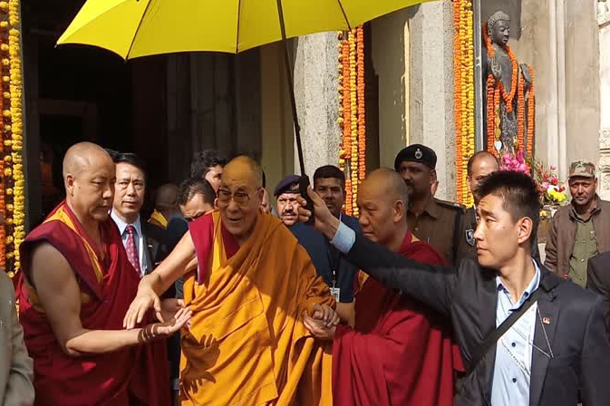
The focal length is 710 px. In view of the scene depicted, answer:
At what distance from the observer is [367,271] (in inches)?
111

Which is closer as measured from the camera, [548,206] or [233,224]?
[233,224]

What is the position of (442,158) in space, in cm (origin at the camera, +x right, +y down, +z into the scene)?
(158, -51, 810)

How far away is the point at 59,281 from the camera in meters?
2.81

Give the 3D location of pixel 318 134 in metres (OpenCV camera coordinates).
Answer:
(0.14, -0.69, 7.15)

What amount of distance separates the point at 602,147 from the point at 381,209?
8618 mm

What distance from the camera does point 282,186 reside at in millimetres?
4546

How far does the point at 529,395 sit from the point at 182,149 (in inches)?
274

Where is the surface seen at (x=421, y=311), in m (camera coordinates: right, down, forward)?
(0.48, 0.44, 2.89)

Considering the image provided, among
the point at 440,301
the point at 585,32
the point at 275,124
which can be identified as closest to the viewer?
the point at 440,301

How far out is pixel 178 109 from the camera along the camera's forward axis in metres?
8.95

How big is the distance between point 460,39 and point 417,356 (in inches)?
241

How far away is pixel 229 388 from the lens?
293 centimetres

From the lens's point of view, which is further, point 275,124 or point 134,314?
point 275,124

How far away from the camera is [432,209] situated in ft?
14.3

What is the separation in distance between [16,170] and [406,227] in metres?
3.42

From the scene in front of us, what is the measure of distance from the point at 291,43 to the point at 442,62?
190 centimetres

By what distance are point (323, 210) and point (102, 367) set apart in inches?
44.6

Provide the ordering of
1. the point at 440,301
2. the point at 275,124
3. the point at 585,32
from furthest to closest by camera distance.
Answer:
the point at 585,32 > the point at 275,124 > the point at 440,301

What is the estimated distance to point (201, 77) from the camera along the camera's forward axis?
29.1 ft

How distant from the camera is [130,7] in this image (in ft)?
10.8

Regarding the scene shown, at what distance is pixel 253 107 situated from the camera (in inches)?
345

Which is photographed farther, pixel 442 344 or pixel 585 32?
pixel 585 32
